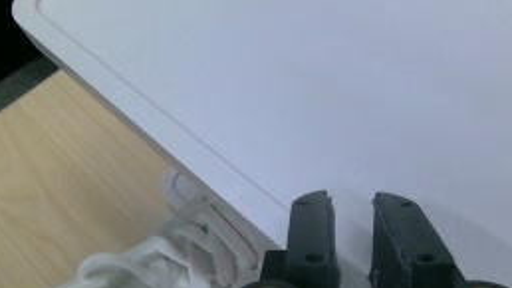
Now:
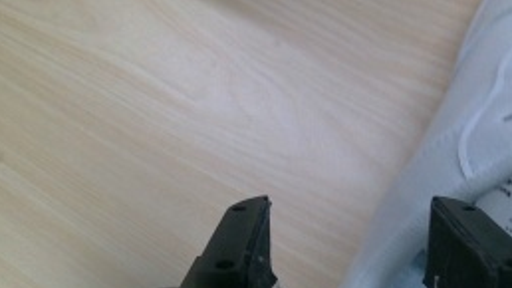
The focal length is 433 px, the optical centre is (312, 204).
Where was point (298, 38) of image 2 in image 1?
out of view
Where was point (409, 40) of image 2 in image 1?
out of view
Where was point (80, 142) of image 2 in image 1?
out of view
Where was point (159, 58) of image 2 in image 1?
out of view
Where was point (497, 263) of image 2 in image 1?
on the gripper
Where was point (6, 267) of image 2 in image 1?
out of view
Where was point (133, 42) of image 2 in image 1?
out of view
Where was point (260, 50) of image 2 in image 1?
out of view
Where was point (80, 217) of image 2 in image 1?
out of view
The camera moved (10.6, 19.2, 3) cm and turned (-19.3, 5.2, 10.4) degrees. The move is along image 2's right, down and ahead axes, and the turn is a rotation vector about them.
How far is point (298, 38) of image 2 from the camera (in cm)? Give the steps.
Same point in image 1: out of view, so can't triangulate
Depth ~ 23.1 cm
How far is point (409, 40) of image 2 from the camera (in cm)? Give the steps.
Same point in image 1: out of view, so can't triangulate
Depth ~ 22.7 cm
